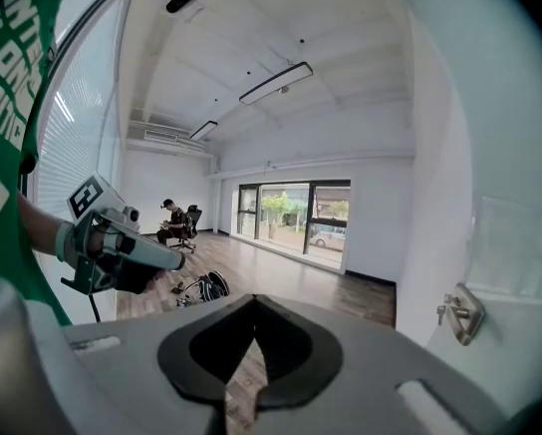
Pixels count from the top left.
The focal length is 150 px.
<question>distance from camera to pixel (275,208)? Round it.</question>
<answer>13 feet</answer>
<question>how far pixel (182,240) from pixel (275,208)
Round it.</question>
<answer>8 feet</answer>
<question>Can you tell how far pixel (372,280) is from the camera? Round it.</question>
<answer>8 feet</answer>
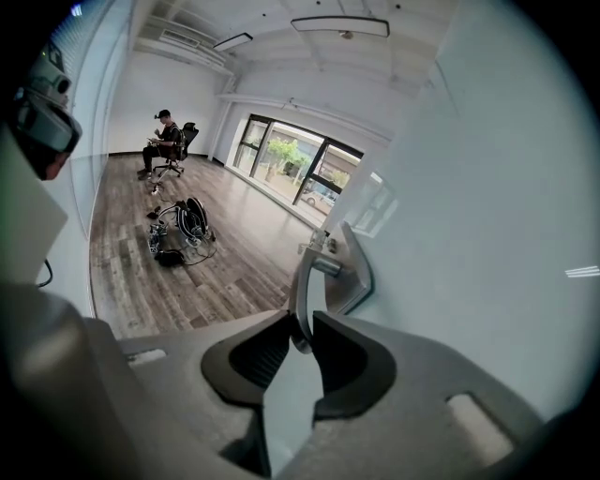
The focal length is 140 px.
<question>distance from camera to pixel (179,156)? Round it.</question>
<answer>6 feet</answer>
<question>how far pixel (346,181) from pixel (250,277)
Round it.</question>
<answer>8 feet</answer>
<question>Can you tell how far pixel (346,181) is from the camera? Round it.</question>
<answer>9 feet</answer>
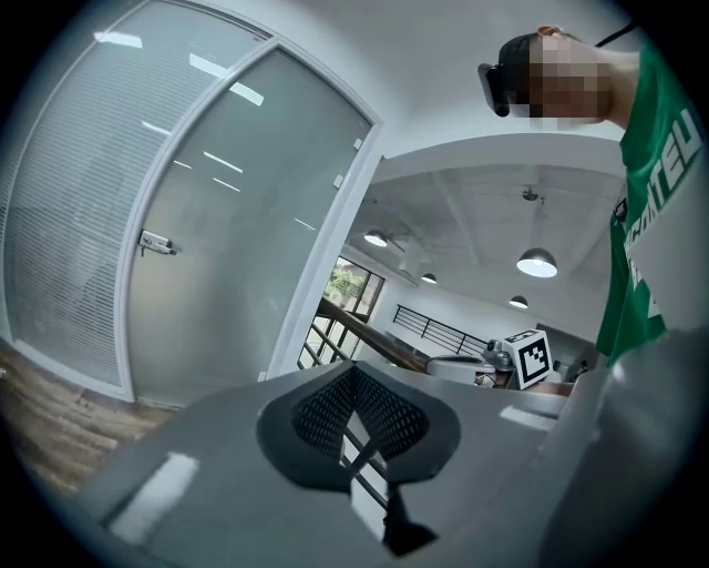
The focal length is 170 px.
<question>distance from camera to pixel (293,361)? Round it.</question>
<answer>3 feet</answer>
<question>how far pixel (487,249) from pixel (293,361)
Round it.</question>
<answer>17 feet</answer>
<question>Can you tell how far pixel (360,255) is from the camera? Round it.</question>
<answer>17 feet</answer>
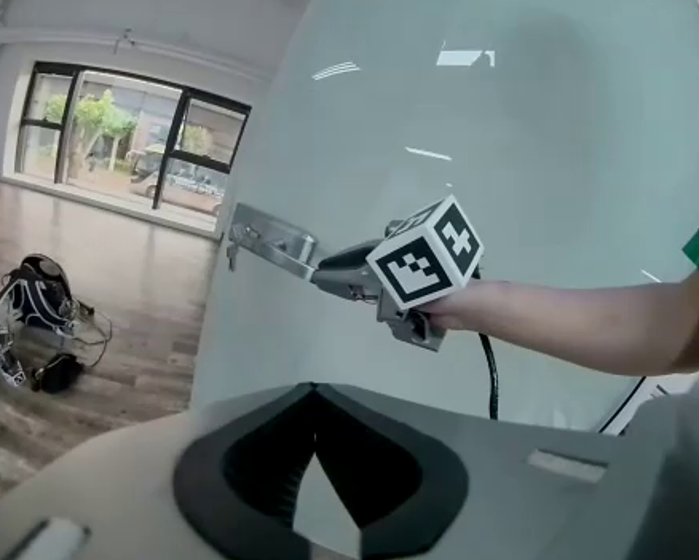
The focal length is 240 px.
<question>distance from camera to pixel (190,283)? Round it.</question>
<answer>6 feet</answer>
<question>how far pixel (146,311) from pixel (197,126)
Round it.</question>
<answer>8 feet</answer>
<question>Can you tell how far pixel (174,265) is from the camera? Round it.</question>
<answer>6 feet</answer>
